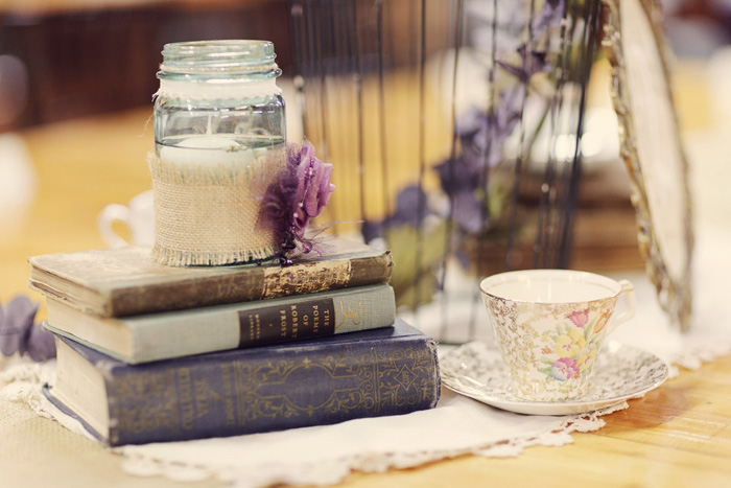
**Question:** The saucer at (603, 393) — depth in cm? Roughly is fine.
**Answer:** ~83 centimetres

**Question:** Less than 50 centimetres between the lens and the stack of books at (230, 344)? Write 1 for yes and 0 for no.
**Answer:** 0

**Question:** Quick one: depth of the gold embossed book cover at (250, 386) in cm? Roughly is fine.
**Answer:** ~77 centimetres

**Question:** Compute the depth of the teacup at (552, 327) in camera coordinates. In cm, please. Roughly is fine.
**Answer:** ~79 centimetres

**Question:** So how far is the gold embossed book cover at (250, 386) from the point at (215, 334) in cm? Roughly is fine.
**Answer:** ~4 centimetres

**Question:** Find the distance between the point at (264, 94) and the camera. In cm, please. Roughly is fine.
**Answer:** ~81 centimetres

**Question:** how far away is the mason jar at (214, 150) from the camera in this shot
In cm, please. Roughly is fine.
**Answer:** ~78 centimetres

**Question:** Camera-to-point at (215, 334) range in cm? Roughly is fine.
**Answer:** ~76 centimetres

